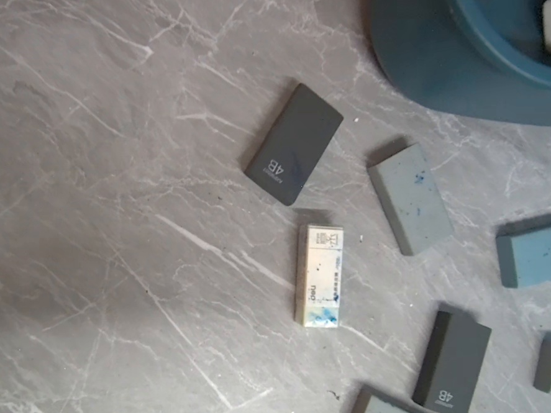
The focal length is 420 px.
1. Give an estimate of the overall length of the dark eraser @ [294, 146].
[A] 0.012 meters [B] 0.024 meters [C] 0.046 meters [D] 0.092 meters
C
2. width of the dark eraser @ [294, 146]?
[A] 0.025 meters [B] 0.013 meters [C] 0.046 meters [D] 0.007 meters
A
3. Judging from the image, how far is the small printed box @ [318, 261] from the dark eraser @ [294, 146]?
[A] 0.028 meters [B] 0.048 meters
B
